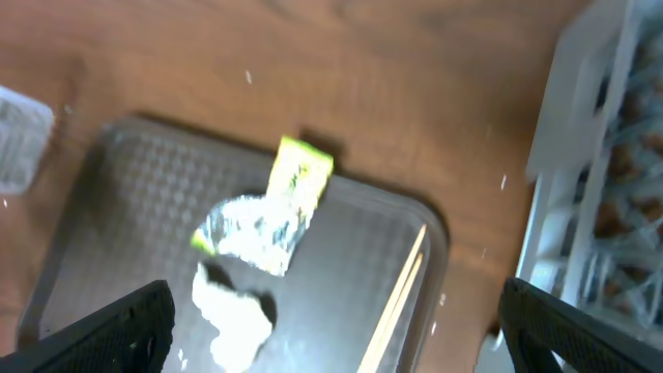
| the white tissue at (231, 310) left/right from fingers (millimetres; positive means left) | +96 |
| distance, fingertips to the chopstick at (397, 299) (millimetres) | 246 |
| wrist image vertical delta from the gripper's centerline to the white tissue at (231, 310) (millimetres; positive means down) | +177 |
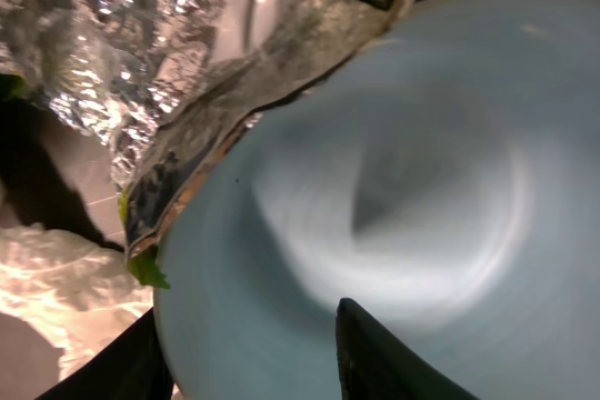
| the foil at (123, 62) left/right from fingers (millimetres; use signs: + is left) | +31 |
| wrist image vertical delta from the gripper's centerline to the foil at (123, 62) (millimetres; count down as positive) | -65 |
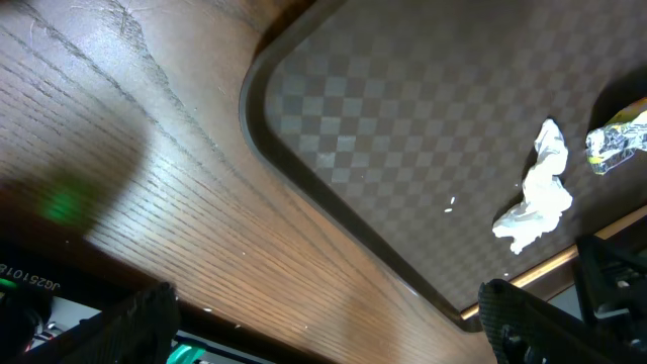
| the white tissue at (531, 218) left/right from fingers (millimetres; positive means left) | -183 |
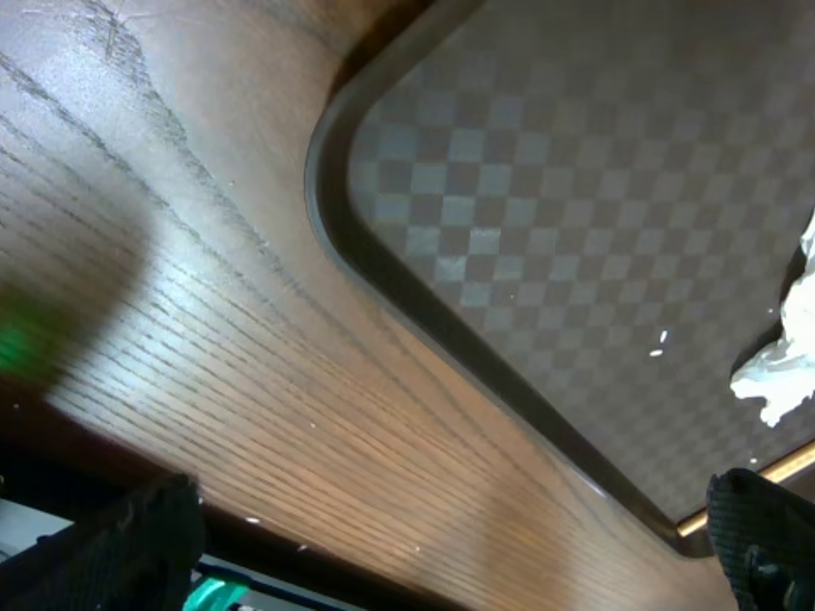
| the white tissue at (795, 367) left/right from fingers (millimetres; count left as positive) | -183 |
